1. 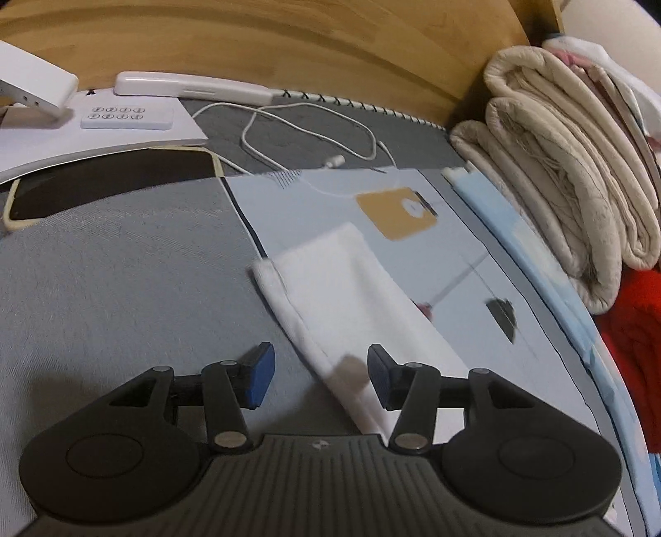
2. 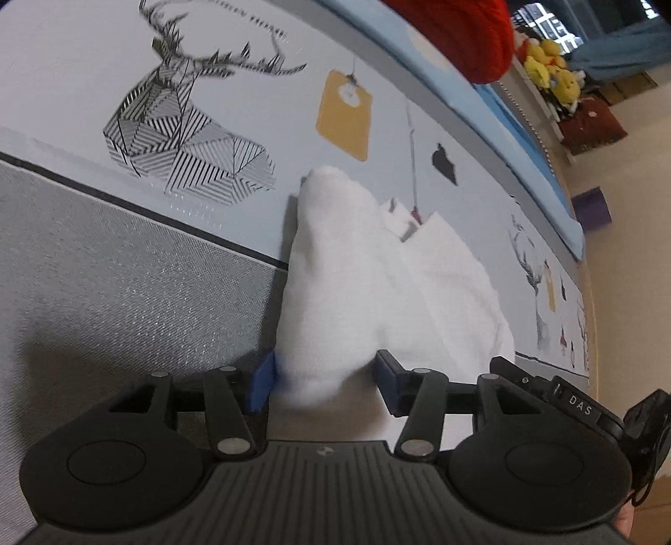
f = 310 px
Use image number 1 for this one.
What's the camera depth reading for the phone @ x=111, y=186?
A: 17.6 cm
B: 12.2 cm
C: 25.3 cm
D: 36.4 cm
A
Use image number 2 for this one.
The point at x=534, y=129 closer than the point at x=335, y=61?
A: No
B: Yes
A
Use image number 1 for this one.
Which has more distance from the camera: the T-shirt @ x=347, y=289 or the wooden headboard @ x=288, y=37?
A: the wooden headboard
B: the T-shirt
A
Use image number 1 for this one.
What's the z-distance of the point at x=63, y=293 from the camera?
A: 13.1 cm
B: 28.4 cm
A
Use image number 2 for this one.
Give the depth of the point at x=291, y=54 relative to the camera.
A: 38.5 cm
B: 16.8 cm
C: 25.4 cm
C
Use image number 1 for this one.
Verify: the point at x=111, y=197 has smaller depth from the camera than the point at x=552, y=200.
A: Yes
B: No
A
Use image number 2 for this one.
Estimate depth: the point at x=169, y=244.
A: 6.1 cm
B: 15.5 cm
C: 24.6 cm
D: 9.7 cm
B
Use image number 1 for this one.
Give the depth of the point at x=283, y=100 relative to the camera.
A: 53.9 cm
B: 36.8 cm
B
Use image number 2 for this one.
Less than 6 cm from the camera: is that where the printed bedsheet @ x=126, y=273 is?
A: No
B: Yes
A
